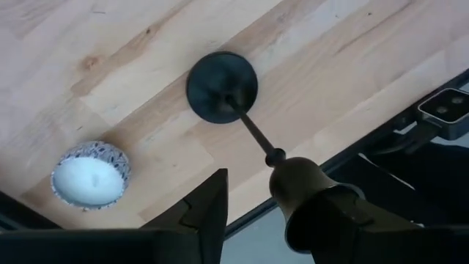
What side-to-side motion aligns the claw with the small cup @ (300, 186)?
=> Probably 11 mm right.
